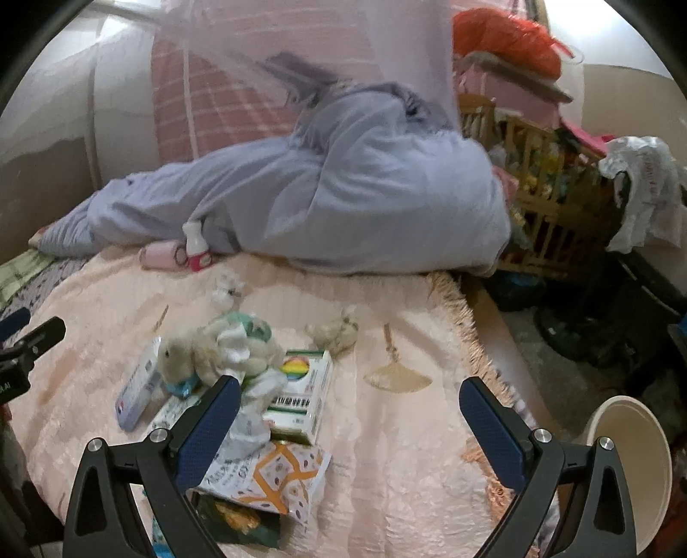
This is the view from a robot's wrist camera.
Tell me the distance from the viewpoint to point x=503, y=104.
74.7 cm.

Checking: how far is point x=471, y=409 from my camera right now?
I'd say 9.0 cm.

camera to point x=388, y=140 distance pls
It's about 34.5 cm away.

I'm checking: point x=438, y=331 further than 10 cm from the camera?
yes

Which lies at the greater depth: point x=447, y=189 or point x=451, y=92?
It's point x=451, y=92.

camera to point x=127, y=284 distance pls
Maybe 44.8 cm.

